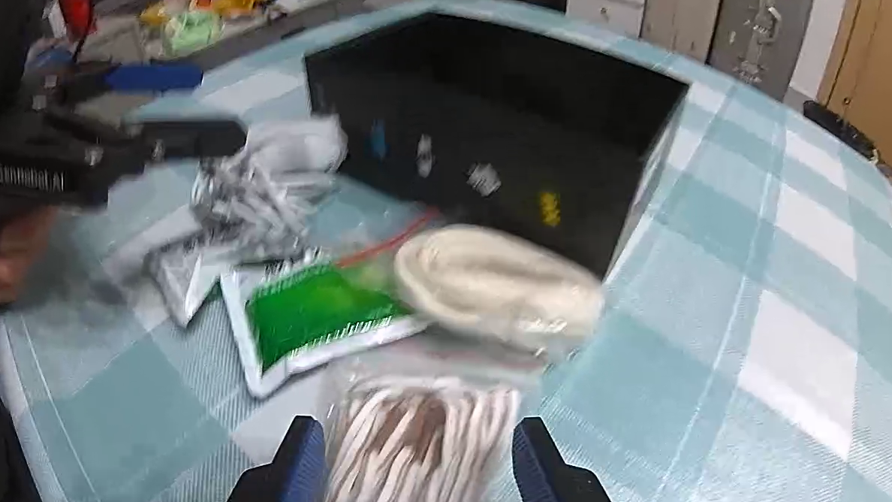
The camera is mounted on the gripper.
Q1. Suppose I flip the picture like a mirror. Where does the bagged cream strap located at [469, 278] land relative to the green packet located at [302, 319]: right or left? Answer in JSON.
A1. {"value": "left"}

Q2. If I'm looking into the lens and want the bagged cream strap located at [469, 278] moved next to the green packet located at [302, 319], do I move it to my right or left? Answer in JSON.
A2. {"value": "right"}

